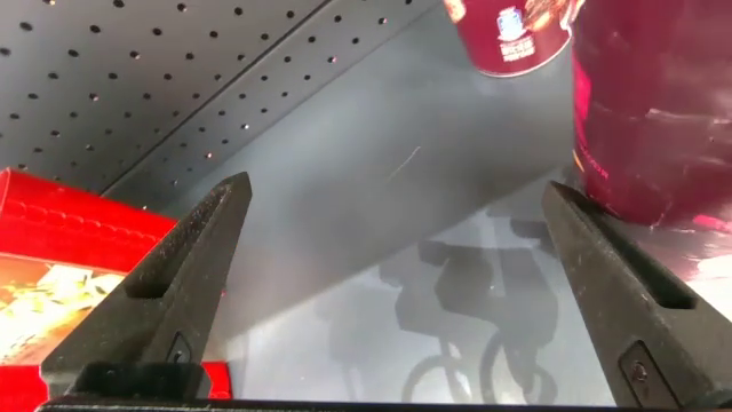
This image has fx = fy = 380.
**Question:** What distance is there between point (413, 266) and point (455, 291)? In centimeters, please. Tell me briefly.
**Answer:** The segment joining point (413, 266) and point (455, 291) has a length of 3.1 centimeters.

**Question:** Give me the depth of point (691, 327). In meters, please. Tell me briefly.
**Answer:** The camera sees point (691, 327) at a depth of 0.071 meters.

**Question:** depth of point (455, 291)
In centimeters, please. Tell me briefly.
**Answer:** Point (455, 291) sits 21.3 centimeters from the camera.

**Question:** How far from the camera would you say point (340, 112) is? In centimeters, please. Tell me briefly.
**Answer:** Measured from the camera, point (340, 112) is 30.2 centimeters away.

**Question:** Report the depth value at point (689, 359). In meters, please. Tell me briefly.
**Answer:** The z-distance from the camera to point (689, 359) is 0.066 meters.

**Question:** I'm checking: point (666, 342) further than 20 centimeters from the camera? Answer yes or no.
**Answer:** no

